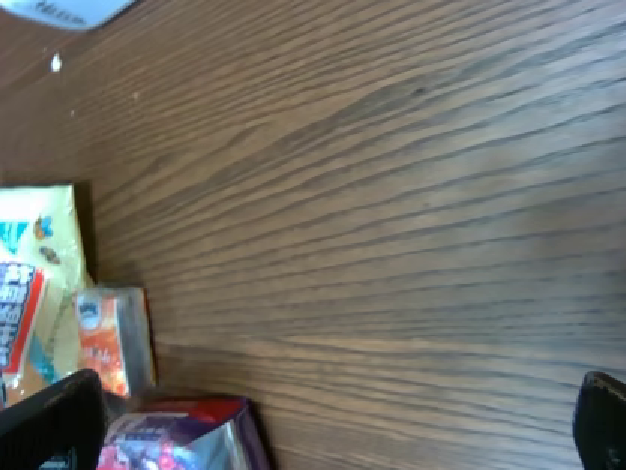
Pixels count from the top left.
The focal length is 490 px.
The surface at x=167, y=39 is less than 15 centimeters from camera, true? No
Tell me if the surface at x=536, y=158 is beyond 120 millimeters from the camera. Yes
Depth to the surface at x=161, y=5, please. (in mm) 282 millimeters
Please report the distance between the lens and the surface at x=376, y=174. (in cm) 23 centimeters
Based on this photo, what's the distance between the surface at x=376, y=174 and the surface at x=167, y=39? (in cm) 16 centimeters
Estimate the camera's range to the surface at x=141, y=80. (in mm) 305 millimeters
